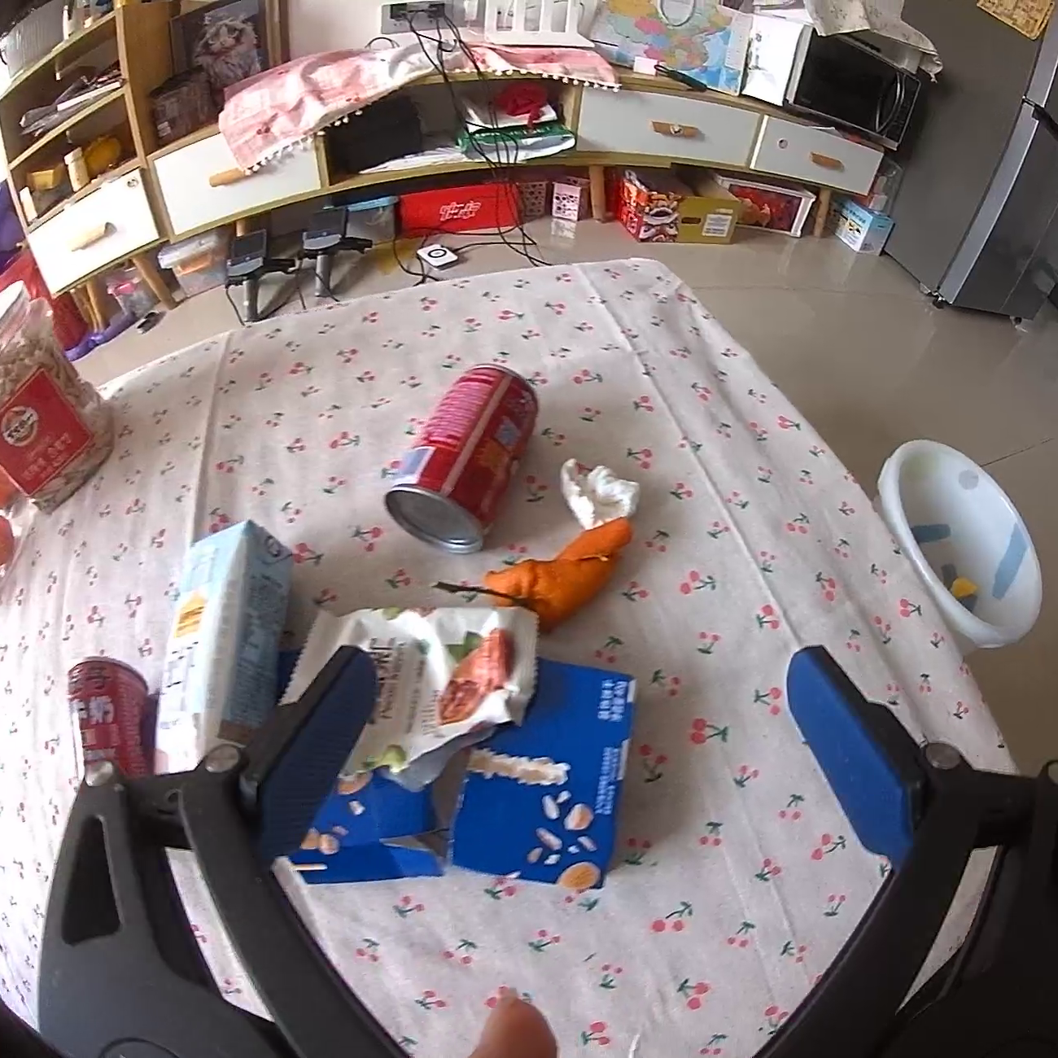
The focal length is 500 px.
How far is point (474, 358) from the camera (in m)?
0.321
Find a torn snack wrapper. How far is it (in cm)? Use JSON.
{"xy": [439, 684], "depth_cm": 18.3}
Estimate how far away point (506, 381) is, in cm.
24.5
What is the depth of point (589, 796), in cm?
16.7
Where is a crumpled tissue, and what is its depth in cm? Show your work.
Position in the image: (601, 493)
Edge pixels: (561, 490), (636, 507)
Apparent size = √((636 - 561)² + (507 - 490)²) = 77 px
Real size ≈ 3.9 cm
Depth = focal length · real size / apparent size = 500 · 3.9 / 77 = 25.3 cm
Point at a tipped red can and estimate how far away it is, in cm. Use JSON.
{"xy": [471, 456], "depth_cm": 21.9}
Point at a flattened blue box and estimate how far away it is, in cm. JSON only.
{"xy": [536, 782], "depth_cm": 16.8}
